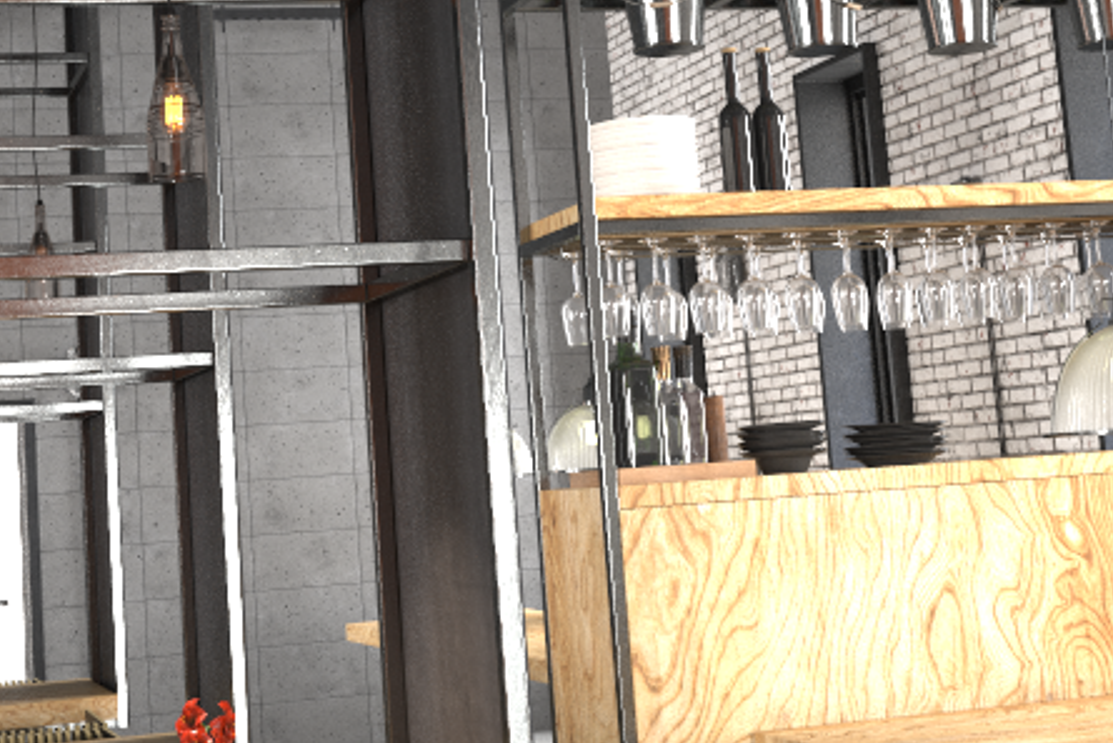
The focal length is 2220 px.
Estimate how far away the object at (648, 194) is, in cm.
645.8
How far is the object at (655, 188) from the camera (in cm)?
646.3
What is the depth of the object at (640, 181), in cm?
646.7
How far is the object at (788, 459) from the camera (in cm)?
643.5
